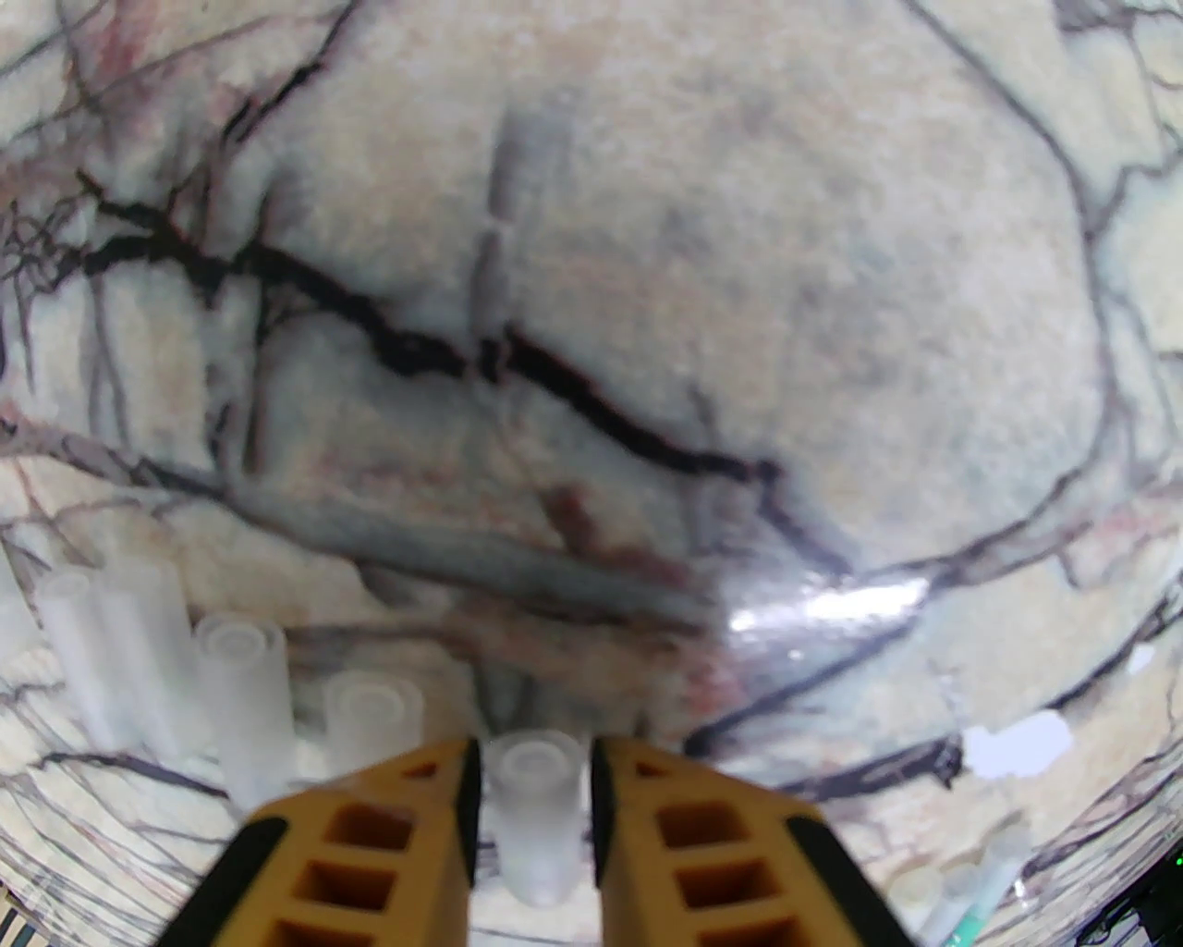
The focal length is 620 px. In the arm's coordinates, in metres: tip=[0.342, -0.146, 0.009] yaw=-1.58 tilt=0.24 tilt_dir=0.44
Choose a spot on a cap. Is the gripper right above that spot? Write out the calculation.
Cap: pixel (537, 814)
Where the gripper would land: (505, 739)
Offset right in the picture: about 0.006 m
Offset up in the picture: about -0.008 m
Picture right, in the arm's axes = (cos(yaw), sin(yaw)) = (cos(-1.58), sin(-1.58)) = (-0.009, -1.000)
Picture up, in the arm's axes = (-sin(yaw), cos(yaw)) = (1.000, -0.009)
Move = offset right * picture right + offset up * picture up = 0.006 * (-0.009, -1.000) + (-0.008) * (1.000, -0.009) = (-0.008, -0.006) m
Target = tip + move = (0.342, -0.146) + (-0.008, -0.006) = (0.334, -0.152) m
Length of the move = sqrt((-0.008)^2 + (-0.006)^2) = 0.010 m
Lined up (within 0.02 m)? 0.010 < 0.02, so yes
